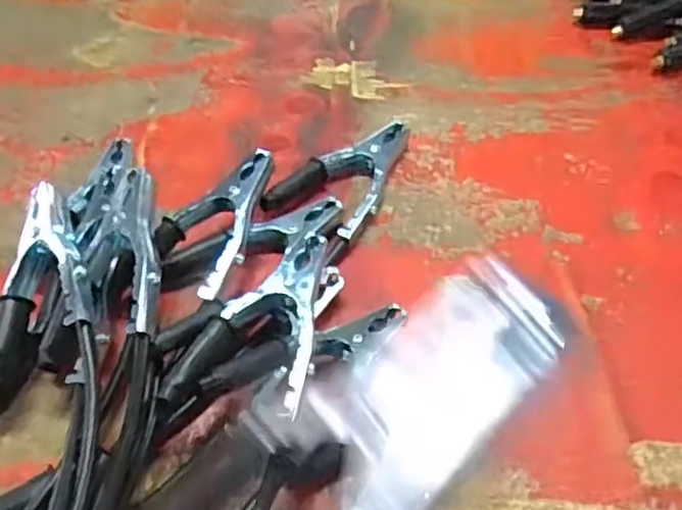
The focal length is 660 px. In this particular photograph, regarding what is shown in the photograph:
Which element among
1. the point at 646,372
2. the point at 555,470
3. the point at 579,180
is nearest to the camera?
the point at 555,470

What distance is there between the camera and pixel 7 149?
606 mm

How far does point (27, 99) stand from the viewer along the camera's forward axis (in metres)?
0.652

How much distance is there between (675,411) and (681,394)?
0.015m

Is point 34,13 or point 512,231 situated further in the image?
point 34,13

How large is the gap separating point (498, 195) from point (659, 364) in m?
0.182

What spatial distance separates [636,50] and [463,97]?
207 mm

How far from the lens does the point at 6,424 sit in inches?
16.91

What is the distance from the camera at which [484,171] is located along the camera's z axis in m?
0.576

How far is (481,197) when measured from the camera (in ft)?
1.826

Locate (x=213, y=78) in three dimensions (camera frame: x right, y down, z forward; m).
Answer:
(-0.128, -0.179, 0.669)

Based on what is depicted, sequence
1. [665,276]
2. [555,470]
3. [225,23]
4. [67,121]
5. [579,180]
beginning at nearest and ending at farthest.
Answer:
[555,470]
[665,276]
[579,180]
[67,121]
[225,23]

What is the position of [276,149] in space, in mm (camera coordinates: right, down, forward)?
(-59, -96, 601)

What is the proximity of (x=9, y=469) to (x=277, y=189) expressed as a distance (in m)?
0.274

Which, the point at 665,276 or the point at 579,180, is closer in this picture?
the point at 665,276

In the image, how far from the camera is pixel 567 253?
0.518 m

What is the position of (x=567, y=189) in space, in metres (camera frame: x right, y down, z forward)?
(0.191, -0.056, 0.560)

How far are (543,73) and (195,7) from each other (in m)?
0.392

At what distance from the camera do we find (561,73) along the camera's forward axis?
66.1cm

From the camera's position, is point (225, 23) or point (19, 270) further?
point (225, 23)

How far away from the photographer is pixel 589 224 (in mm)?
534

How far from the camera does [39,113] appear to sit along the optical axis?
2.101ft
